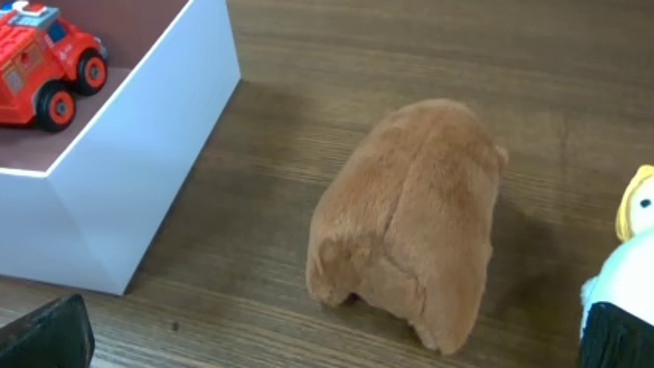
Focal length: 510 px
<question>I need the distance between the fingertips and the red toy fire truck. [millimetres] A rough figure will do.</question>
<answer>I estimate 313 mm.</answer>
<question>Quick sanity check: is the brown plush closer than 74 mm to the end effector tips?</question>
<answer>No</answer>
